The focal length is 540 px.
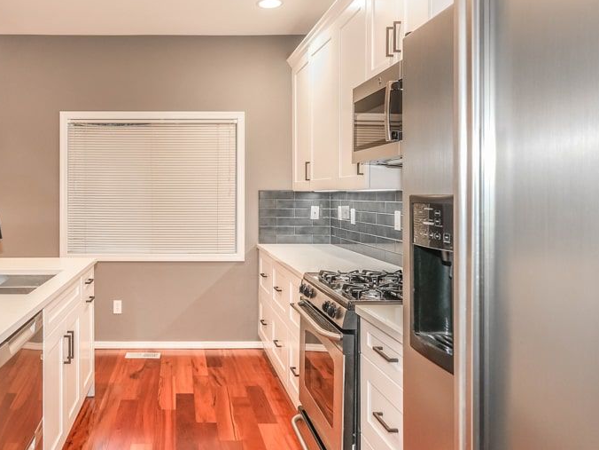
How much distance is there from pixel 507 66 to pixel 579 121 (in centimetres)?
23

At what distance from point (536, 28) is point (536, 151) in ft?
0.68

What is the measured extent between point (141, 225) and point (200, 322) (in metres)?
0.99

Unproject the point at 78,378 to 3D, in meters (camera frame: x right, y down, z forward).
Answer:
(-1.24, 0.86, 2.91)

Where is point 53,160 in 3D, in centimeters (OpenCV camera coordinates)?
(-212, -55, 437)

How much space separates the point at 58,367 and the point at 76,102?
2.70 m

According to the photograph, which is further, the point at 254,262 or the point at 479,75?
the point at 254,262

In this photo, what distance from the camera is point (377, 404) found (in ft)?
6.81

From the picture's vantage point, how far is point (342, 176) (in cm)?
319

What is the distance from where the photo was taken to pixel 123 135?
175 inches

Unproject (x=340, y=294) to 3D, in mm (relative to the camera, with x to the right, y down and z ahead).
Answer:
(156, 284, 2337)

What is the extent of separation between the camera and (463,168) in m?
1.15

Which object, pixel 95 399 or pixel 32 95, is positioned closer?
pixel 95 399

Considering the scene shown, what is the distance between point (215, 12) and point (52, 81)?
5.17 feet

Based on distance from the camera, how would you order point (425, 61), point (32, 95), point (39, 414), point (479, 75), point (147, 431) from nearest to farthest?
1. point (479, 75)
2. point (425, 61)
3. point (39, 414)
4. point (147, 431)
5. point (32, 95)

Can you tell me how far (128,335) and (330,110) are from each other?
102 inches

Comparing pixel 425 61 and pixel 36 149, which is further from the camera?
pixel 36 149

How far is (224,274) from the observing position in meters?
4.69

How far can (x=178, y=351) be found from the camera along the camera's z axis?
4547 millimetres

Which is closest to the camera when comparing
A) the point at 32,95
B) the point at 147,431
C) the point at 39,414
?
the point at 39,414

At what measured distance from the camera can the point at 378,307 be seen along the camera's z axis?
2158 millimetres

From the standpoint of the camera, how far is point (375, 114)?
2.38 metres

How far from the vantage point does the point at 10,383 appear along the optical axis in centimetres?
168
